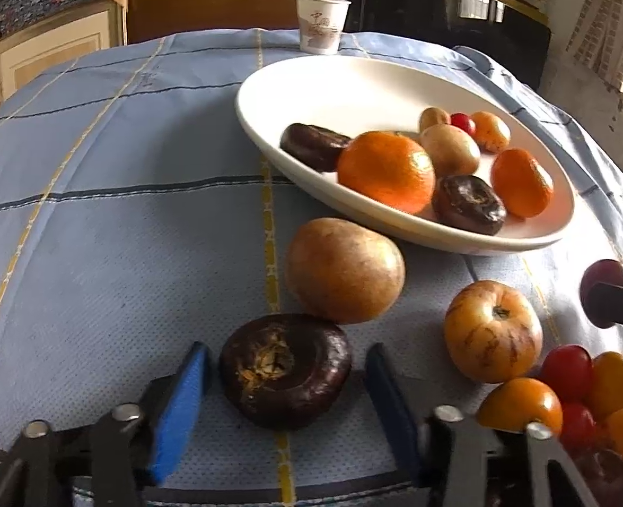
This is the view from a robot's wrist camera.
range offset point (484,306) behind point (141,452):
5.8cm
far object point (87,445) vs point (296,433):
point (296,433)
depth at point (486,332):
10.9cm
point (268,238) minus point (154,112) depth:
-8.3cm
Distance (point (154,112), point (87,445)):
27.0cm
